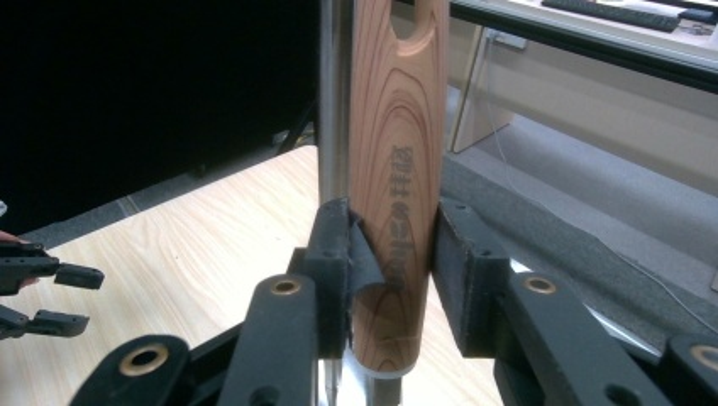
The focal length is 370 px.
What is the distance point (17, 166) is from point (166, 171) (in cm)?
43.4

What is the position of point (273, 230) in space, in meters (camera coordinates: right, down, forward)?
(-0.131, 0.044, 0.569)

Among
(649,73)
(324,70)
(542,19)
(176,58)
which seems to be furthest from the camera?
(176,58)

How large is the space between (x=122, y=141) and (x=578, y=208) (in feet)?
6.385

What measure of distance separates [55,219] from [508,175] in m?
1.958

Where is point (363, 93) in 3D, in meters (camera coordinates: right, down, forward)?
(0.001, -0.025, 0.086)

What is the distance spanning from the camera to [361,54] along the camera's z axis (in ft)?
0.276

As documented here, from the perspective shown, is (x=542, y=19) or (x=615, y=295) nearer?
(x=542, y=19)

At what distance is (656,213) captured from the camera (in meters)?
1.774

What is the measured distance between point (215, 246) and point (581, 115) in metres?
1.517

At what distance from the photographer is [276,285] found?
70 mm

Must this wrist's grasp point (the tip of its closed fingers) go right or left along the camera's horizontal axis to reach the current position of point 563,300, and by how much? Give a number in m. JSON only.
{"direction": "right", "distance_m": 0.028}

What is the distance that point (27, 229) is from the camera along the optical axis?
3.900ft

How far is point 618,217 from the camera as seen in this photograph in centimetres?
173.6

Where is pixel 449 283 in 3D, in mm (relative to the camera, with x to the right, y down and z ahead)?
(22, 19, 87)

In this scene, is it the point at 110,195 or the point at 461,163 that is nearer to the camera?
the point at 110,195

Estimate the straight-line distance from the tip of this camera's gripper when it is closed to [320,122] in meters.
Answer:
0.093

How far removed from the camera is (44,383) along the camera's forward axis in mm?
384

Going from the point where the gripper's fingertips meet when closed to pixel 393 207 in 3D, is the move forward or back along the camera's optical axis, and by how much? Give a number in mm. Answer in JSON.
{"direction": "back", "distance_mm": 22}

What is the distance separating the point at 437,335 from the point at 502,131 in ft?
6.845

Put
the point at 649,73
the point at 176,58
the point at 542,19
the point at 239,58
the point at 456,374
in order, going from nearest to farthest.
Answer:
the point at 456,374 → the point at 649,73 → the point at 542,19 → the point at 176,58 → the point at 239,58

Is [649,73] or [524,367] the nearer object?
[524,367]

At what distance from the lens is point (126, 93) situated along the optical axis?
3.812 ft

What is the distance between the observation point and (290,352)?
0.180ft

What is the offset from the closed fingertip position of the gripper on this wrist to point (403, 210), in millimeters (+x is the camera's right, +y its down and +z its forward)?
(2, -5, -22)

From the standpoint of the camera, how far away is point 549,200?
5.899ft

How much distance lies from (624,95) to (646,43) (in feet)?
1.666
